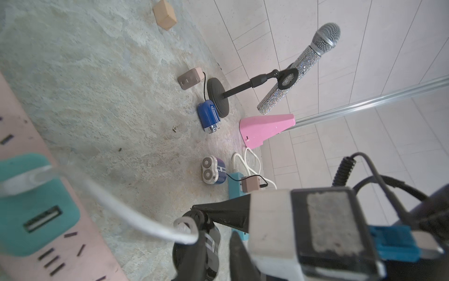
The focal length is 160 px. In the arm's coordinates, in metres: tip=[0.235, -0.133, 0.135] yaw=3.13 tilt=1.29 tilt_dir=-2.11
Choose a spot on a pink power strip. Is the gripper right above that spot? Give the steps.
Pink power strip: at (77, 256)
Where the gripper would land: (217, 236)
Error right in the picture ≈ -0.019 m
Error up in the picture ≈ -0.012 m
Picture right, in the arm's axes = (cos(yaw), sin(yaw)) = (cos(3.13), sin(3.13)) = (-1.000, 0.012)
Picture up, in the arm's axes = (-sin(yaw), cos(yaw)) = (-0.012, -1.000)
Move = error right · picture right + error up · picture up = -0.019 · (-1.000, 0.012) + (-0.012) · (-0.012, -1.000) = (0.019, 0.012) m
Target = tip + move = (0.235, -0.133) + (0.019, 0.012) = (0.254, -0.121) m
Distance to move = √(0.019² + 0.012²) = 0.022 m
Lined up (within 0.02 m)? 0.022 ≥ 0.02, so no
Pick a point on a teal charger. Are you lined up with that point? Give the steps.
Teal charger: at (39, 213)
Where the gripper would land: (217, 236)
Error right in the picture ≈ -0.067 m
Error up in the picture ≈ 0.009 m
Picture right, in the arm's axes = (cos(yaw), sin(yaw)) = (cos(3.13), sin(3.13)) = (-1.000, 0.012)
Picture up, in the arm's axes = (-sin(yaw), cos(yaw)) = (-0.012, -1.000)
Move = error right · picture right + error up · picture up = -0.067 · (-1.000, 0.012) + 0.009 · (-0.012, -1.000) = (0.067, -0.010) m
Target = tip + move = (0.235, -0.133) + (0.067, -0.010) = (0.302, -0.143) m
Distance to move = √(0.067² + (-0.010)²) = 0.068 m
Lined up (within 0.02 m)? 0.068 ≥ 0.02, so no
